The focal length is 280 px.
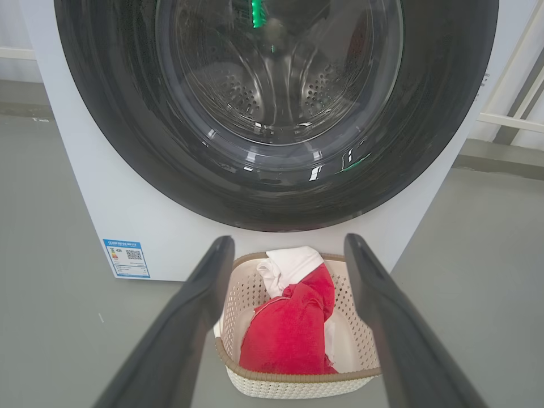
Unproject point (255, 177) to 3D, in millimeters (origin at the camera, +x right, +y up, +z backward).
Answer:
(-25, 40, -423)

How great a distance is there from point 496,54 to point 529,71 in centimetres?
132.9

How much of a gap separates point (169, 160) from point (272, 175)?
0.491 feet

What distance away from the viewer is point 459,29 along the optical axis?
0.924 feet

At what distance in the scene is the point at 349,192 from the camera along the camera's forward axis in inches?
16.44

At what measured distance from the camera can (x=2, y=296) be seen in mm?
567

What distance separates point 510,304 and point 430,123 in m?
0.624

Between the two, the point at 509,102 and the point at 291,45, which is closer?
the point at 291,45

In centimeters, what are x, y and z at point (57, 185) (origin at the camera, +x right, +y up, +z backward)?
(-64.7, 5.7, -84.5)

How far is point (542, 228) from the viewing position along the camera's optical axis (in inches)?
36.98

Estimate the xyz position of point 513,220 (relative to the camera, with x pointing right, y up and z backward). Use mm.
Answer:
(905, -62, -963)

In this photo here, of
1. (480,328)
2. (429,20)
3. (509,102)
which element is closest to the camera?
(429,20)

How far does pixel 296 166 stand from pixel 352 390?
0.373 m

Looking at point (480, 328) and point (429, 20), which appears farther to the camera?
point (480, 328)

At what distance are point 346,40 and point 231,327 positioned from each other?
472 mm

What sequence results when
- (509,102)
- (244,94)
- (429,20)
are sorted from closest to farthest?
(429,20), (244,94), (509,102)

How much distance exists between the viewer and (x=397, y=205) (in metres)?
0.481

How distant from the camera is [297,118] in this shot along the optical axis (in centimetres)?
42.4

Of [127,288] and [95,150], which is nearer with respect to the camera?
[95,150]

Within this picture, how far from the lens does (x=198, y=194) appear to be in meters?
0.422

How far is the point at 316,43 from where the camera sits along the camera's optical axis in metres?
0.353

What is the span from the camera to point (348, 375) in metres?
0.368

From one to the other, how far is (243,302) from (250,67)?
409 mm
